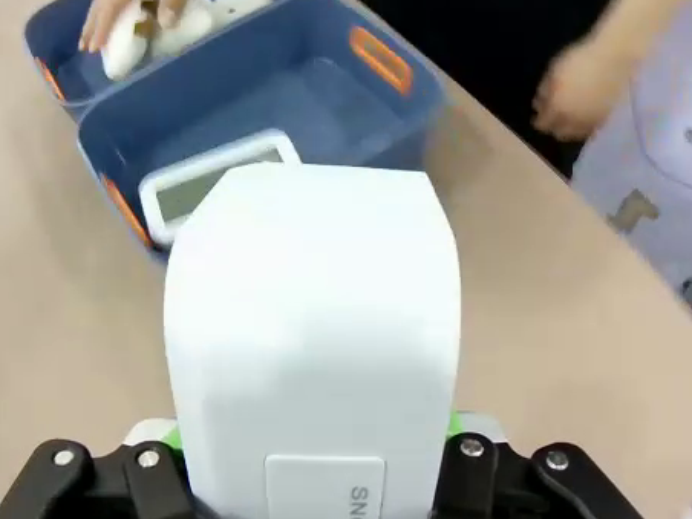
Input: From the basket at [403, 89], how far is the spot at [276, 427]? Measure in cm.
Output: 44.9 centimeters
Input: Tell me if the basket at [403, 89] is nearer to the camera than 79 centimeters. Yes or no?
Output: yes
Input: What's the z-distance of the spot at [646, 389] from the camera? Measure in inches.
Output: 16.2 inches
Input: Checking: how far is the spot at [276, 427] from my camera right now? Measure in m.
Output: 0.087 meters
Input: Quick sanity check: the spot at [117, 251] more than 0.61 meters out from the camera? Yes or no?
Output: no
